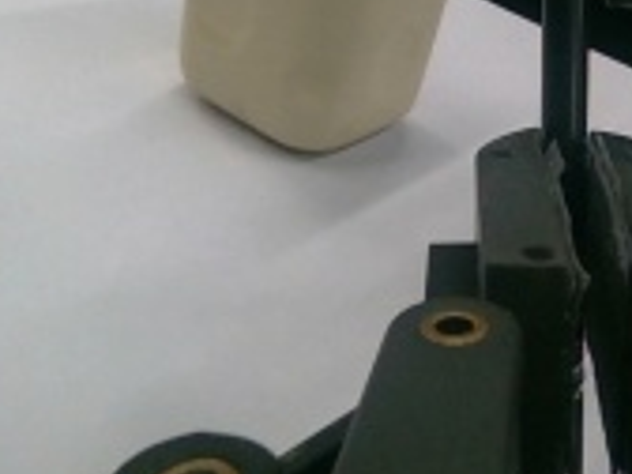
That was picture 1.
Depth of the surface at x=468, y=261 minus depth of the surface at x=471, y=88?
-322 mm.
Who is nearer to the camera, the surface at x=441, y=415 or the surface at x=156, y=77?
The surface at x=441, y=415.
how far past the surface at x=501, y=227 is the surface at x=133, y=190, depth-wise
203 mm.
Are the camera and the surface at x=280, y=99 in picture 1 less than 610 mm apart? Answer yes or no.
Yes.
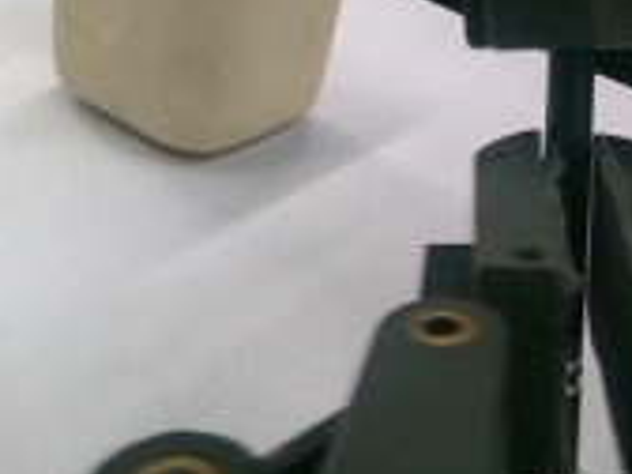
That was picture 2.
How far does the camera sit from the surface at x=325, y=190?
311 mm.
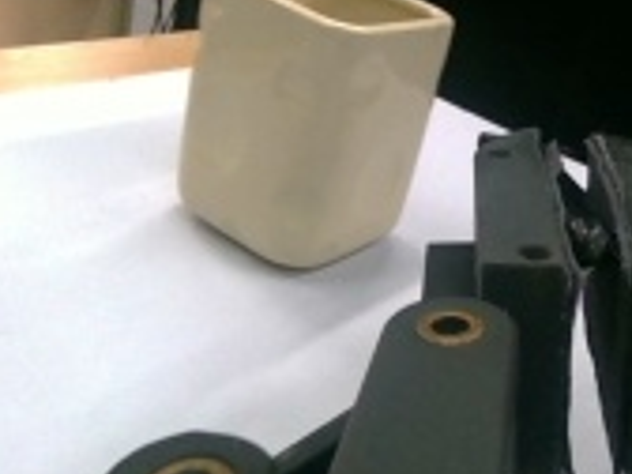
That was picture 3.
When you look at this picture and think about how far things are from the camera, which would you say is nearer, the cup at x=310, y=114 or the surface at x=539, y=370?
The surface at x=539, y=370.
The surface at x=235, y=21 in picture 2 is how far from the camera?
275 mm.
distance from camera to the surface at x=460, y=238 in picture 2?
299 mm.
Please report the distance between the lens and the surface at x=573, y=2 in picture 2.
111 mm.
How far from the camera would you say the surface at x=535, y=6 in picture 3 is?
989 mm.
